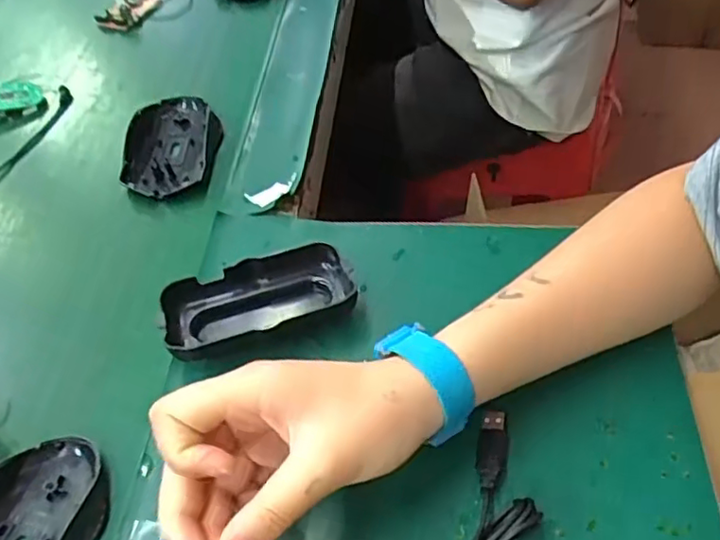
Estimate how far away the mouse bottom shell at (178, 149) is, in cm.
47.9
